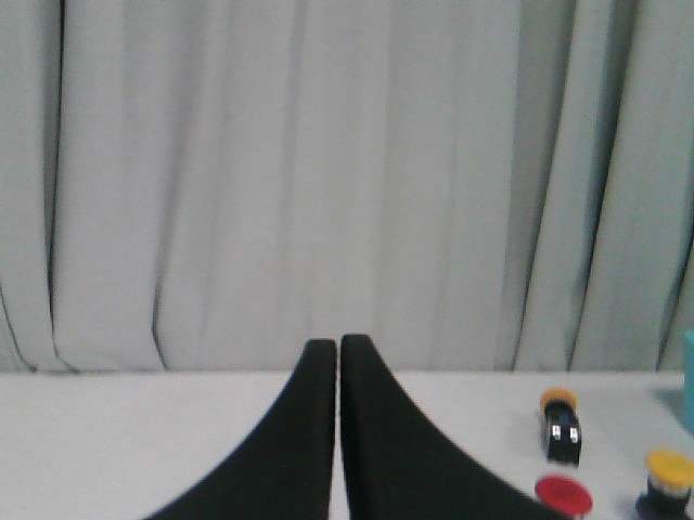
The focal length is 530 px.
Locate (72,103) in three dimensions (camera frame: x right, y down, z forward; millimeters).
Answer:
(-291, -140, 567)

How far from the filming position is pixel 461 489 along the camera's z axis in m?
0.06

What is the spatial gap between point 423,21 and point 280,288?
1.158ft

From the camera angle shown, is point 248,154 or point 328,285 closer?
point 248,154

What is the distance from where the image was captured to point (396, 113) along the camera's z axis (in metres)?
0.61

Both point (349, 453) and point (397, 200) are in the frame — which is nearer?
point (349, 453)

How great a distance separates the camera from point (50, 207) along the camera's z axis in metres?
0.59

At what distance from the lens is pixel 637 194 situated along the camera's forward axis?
2.147 feet

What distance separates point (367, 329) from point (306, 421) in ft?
2.01

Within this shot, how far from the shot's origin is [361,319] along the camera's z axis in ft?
2.23

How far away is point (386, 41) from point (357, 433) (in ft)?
1.87

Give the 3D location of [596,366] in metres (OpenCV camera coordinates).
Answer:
(0.338, 0.178, 0.727)

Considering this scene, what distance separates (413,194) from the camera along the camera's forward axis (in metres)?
0.64

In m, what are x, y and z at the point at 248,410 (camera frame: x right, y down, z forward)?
(-0.112, 0.197, 0.604)

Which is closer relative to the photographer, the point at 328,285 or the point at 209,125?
the point at 209,125

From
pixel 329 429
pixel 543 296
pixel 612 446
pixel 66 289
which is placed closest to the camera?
pixel 329 429

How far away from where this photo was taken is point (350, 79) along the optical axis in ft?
1.97

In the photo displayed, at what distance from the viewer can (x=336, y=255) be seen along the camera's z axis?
2.145ft

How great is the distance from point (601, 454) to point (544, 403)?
70 millimetres

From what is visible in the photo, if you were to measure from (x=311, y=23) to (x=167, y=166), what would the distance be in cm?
22.6

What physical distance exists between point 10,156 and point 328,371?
590 millimetres

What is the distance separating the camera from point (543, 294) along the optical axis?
0.68m

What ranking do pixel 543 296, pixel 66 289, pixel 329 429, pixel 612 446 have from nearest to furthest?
pixel 329 429
pixel 612 446
pixel 66 289
pixel 543 296
